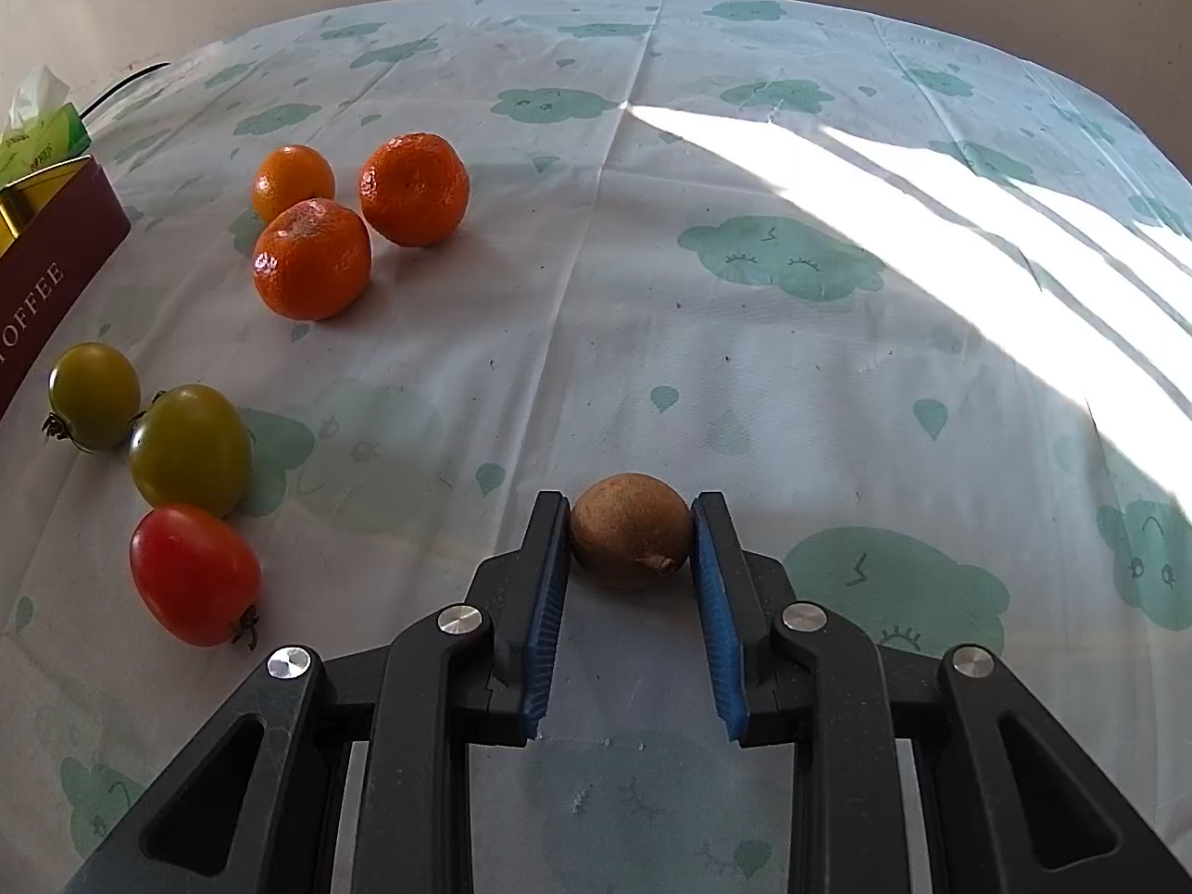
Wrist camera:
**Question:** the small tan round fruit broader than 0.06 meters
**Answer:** no

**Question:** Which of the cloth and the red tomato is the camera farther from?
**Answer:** the cloth

